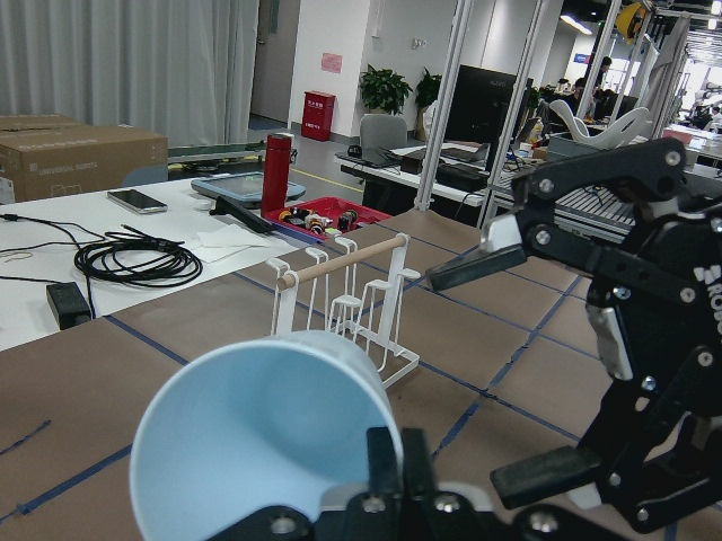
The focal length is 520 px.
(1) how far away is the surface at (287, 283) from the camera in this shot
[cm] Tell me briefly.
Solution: The estimated depth of the surface at (287, 283) from the camera is 52.2 centimeters.
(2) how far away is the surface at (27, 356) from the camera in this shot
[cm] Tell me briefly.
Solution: The estimated depth of the surface at (27, 356) from the camera is 61.9 centimeters.
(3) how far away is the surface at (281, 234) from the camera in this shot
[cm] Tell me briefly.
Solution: The estimated depth of the surface at (281, 234) from the camera is 130.4 centimeters.
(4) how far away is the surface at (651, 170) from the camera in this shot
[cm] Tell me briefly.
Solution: The estimated depth of the surface at (651, 170) from the camera is 19.4 centimeters.
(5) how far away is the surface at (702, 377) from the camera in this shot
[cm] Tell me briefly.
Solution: The estimated depth of the surface at (702, 377) from the camera is 19.9 centimeters.
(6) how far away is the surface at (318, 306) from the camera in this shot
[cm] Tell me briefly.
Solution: The estimated depth of the surface at (318, 306) from the camera is 85.9 centimeters.
